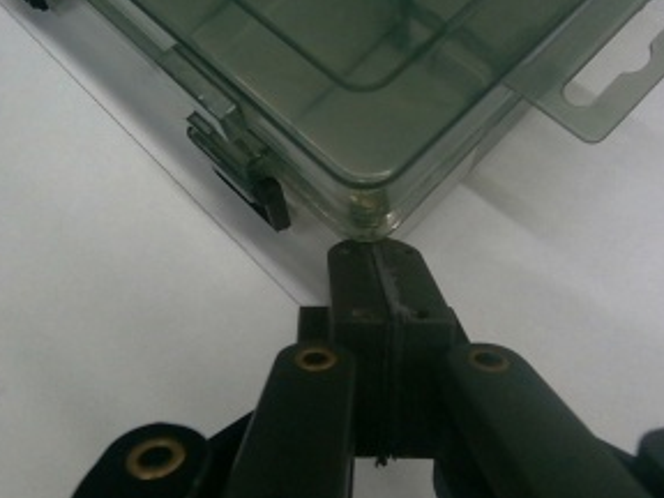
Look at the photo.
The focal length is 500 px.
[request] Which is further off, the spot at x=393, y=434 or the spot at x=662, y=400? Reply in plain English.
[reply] The farther one is the spot at x=662, y=400.
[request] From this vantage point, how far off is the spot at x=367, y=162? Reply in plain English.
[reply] About 83 mm.
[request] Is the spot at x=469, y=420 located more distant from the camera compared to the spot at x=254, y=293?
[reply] No.
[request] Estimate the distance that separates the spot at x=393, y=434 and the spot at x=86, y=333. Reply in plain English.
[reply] The distance is about 98 mm.
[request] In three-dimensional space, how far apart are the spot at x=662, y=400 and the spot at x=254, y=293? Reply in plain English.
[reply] It comes to 101 mm.
